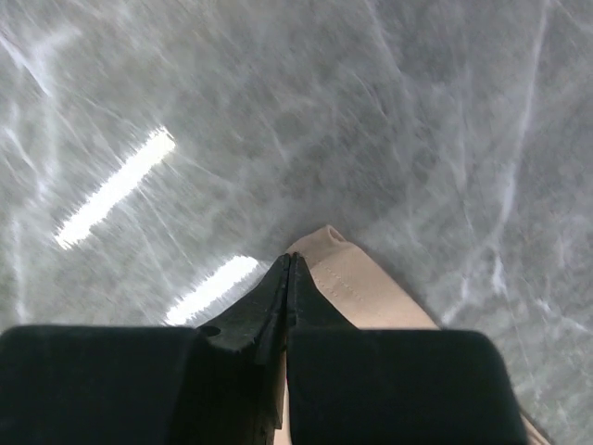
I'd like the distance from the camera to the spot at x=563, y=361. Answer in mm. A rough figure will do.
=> 196 mm or so.
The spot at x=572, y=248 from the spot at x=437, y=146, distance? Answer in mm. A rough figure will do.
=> My estimate is 86 mm.
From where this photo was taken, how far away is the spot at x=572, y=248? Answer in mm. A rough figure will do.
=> Maybe 164 mm.
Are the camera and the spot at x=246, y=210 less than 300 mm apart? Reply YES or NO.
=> YES
